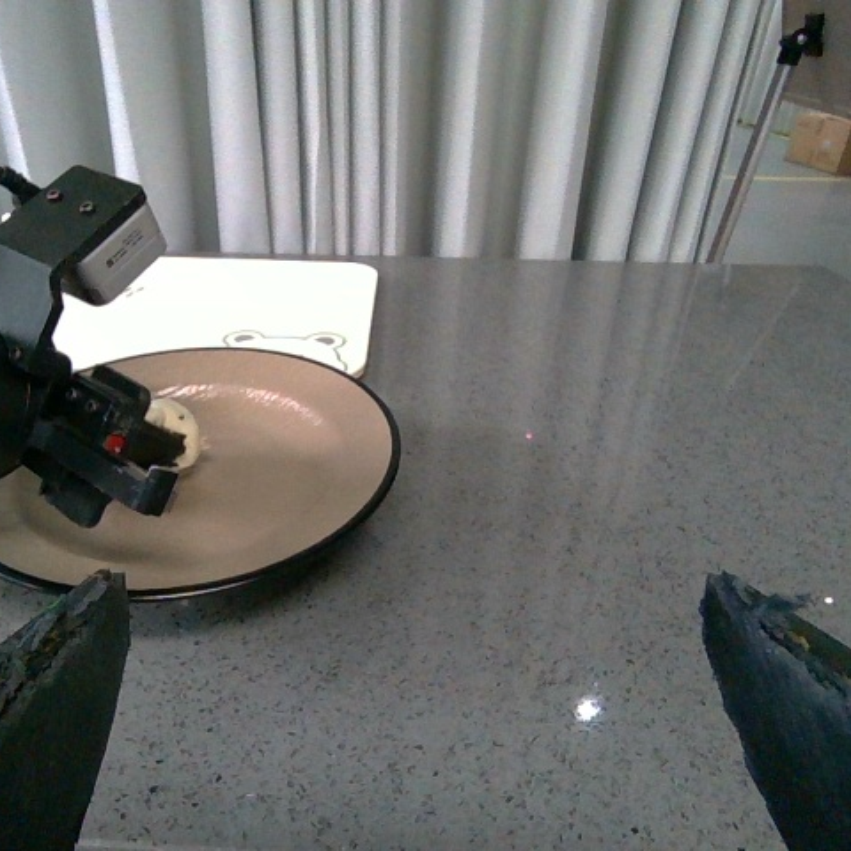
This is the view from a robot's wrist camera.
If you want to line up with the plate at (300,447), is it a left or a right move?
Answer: Left, as far as I can tell.
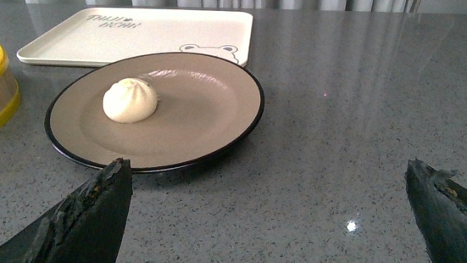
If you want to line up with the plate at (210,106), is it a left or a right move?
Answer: Left, as far as I can tell.
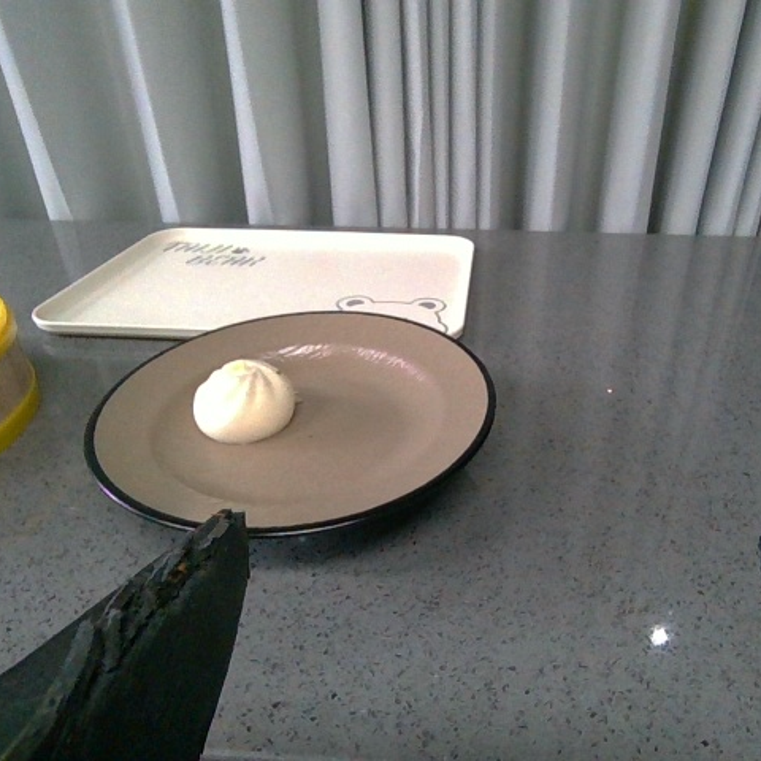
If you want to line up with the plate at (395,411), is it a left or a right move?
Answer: Left, as far as I can tell.
